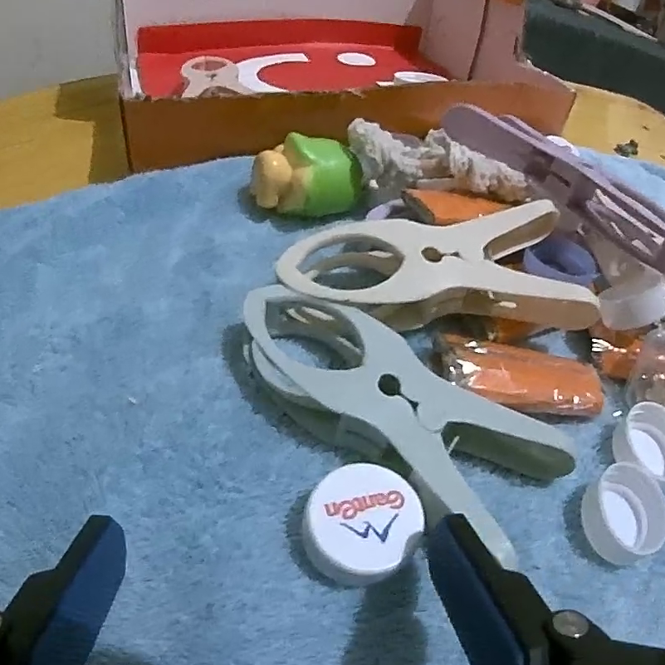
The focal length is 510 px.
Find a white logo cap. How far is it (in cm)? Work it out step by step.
Pixel: (363, 533)
Edge pixels: (328, 577), (393, 471)
Size in pixels = √((393 − 328)² + (577 − 471)²) = 124 px
Physical size ≈ 3.2 cm
Depth = focal length × physical size ÷ size in pixels = 510 × 3.2 ÷ 124 = 13.2 cm
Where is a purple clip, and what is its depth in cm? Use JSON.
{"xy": [566, 187], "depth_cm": 16.8}
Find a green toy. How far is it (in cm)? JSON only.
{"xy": [309, 174], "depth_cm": 19.0}
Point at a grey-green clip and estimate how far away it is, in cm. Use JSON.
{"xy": [383, 386], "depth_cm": 14.5}
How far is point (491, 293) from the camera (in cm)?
15.5
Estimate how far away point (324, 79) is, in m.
0.32
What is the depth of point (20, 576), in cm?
11.9
